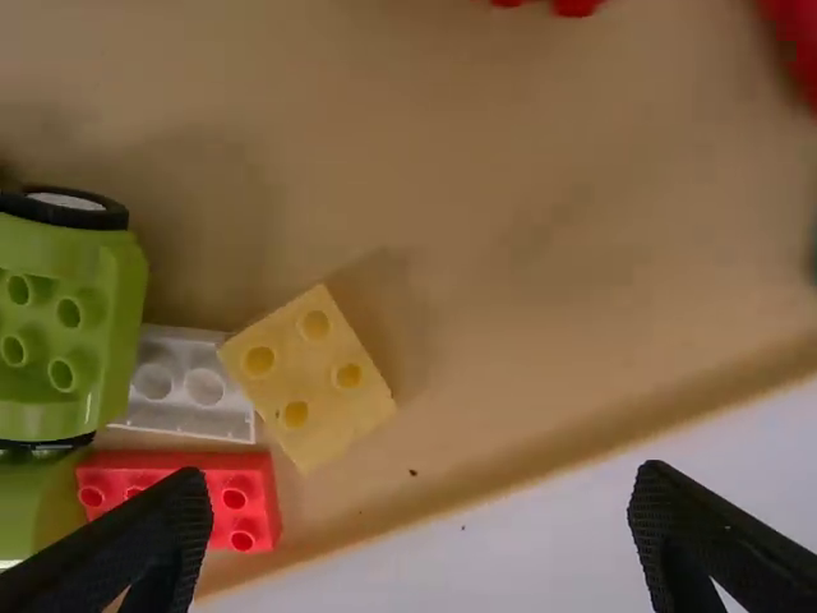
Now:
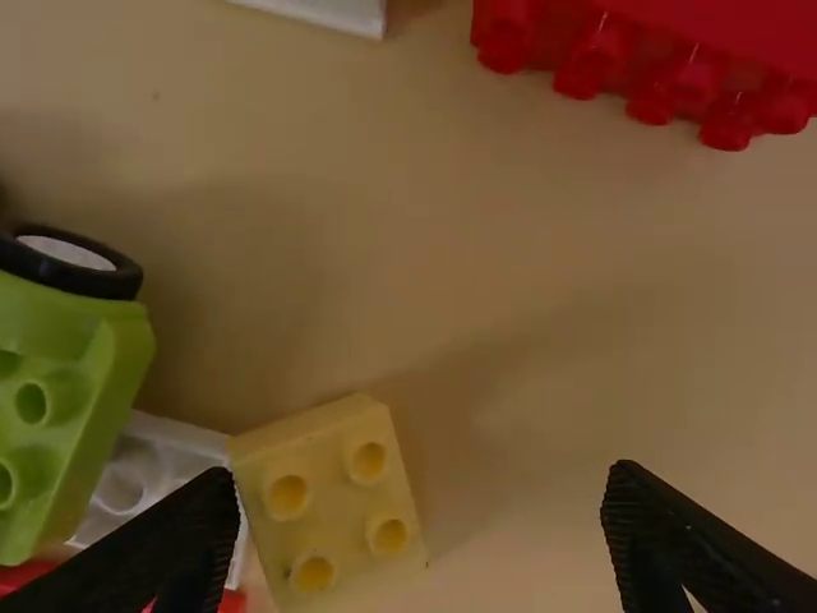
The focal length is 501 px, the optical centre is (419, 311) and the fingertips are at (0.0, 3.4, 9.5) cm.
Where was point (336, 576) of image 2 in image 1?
[311, 409]
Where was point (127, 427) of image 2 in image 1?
[146, 336]
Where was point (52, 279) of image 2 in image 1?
[58, 220]
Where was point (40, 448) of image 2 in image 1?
[84, 347]
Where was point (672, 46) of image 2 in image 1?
out of view
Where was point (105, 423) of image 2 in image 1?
[124, 323]
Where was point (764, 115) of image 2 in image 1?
out of view
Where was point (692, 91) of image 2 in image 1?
out of view
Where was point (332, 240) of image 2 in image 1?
[274, 165]
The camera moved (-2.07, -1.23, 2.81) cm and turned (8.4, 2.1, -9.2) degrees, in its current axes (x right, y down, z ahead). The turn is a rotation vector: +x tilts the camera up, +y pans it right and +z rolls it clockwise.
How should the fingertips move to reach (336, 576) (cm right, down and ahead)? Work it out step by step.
Same point in image 1: (311, 409)
Lens distortion: small
With the camera's turn undone = (311, 409) rotated by (-8.4, -2.1, 9.2) degrees = (266, 468)
Disparity in y = 468 − 576 = -108 px
Pixels from centre = 468 − 311 = 157 px
Depth = (focal length × move down − pixels from centre × move ahead) ÷ disparity = (501 × (-1.23) − 157 × 2.81) ÷ (-108) = (-616.23 − 441.17) ÷ (-108) = -1057.4 ÷ (-108) = 9.8 cm
Right of the camera = (x − centre x) × depth ÷ focal length = (336 − 419) × 9.8 ÷ 501 = -1.6 cm
Down from the camera = (y − centre y) × depth ÷ focal length = (576 − 311) × 9.8 ÷ 501 = 5.2 cm
From the fingertips = (right, down, depth) − fingertips = (-1.6, 5.2, 9.8) − (0.0, 3.4, 9.5) = (-1.6, 1.8, 0.3) cm
Would the fingertips close on that exact spot? maybe
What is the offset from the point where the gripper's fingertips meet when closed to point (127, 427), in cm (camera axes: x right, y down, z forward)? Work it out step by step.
Same point in image 1: (146, 336)
Lens distortion: small
With the camera's turn undone = (146, 336) rotated by (-8.4, -2.1, 9.2) degrees = (112, 364)
Disparity in y = 364 − 427 = -63 px
Pixels from centre = 364 − 311 = 53 px
Depth = (focal length × move down − pixels from centre × move ahead) ÷ disparity = (501 × (-1.23) − 53 × 2.81) ÷ (-63) = (-616.23 − 148.93) ÷ (-63) = -765.16 ÷ (-63) = 12.1 cm
Right of the camera = (x − centre x) × depth ÷ focal length = (127 − 419) × 12.1 ÷ 501 = -7.1 cm
Down from the camera = (y − centre y) × depth ÷ focal length = (427 − 311) × 12.1 ÷ 501 = 2.8 cm
From the fingertips = (right, down, depth) − fingertips = (-7.1, 2.8, 12.1) − (0.0, 3.4, 9.5) = (-7.1, -0.6, 2.6) cm
Would the fingertips close on that exact spot? no
